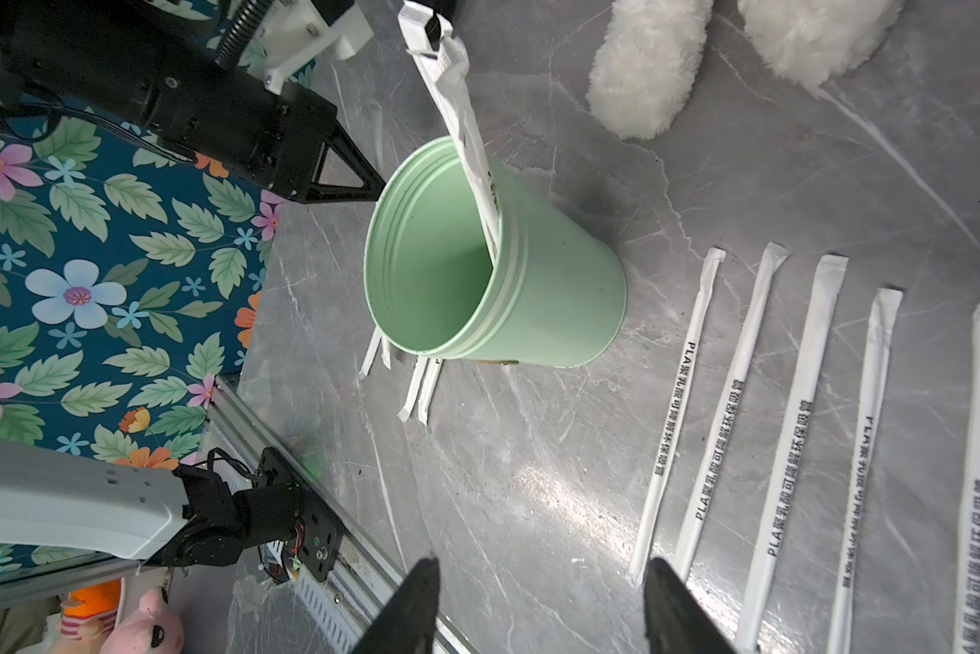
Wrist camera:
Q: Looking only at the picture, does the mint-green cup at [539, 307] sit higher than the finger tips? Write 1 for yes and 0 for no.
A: 1
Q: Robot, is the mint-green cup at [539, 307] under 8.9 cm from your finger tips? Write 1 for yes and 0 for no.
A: 0
